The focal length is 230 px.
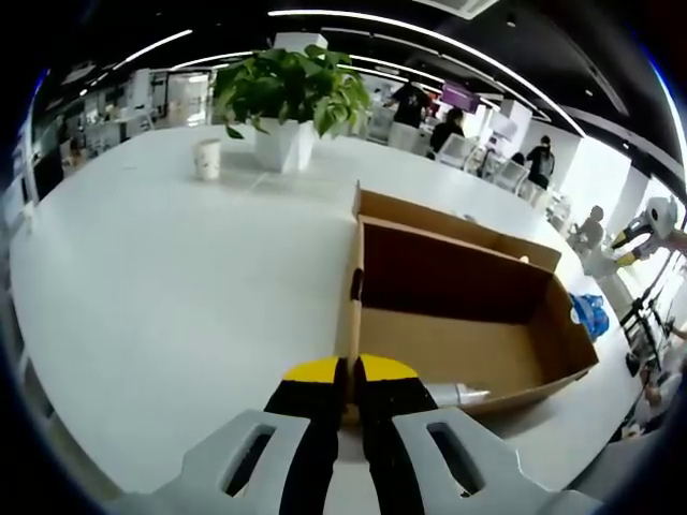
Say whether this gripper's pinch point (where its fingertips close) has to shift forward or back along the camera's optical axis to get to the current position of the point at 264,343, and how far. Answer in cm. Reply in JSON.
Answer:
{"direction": "forward", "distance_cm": 6.3}

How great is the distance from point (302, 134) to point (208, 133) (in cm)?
66.6

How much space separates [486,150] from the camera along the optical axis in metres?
2.94

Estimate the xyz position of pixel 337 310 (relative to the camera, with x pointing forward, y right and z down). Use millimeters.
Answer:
(235, -14, 57)

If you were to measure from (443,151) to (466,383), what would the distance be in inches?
104.41

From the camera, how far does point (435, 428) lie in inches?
2.04

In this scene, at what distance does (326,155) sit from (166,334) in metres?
0.64

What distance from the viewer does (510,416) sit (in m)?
0.15

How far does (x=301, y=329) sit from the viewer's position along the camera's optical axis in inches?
8.19

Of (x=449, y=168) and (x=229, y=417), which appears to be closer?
(x=229, y=417)

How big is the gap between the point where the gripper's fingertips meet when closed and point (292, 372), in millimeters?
43

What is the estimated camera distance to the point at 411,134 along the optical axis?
7.908 ft

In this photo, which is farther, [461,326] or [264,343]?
[461,326]

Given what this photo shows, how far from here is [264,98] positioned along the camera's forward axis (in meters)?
0.33

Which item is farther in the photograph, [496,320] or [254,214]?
[254,214]

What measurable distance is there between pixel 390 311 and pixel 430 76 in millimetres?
6768

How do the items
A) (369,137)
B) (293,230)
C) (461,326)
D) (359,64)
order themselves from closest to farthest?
1. (461,326)
2. (293,230)
3. (369,137)
4. (359,64)

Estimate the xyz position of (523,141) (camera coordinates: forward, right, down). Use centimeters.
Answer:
(418.2, 463.2, -310.3)

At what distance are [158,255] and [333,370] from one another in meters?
0.29

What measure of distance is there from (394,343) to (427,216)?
22.6 centimetres

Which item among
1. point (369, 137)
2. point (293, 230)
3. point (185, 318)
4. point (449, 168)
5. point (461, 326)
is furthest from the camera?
point (369, 137)

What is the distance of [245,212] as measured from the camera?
1.103 ft

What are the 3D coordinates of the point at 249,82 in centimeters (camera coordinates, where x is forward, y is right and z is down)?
(29.3, -18.7, -32.0)

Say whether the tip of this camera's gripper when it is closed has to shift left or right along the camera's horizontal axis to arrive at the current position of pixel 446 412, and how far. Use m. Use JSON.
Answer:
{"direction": "right", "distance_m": 0.033}

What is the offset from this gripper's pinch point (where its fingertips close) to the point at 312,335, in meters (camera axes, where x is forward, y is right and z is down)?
(0.082, -0.034, 0.025)

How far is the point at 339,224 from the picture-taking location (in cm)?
36.0

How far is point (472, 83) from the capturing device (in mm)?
4209
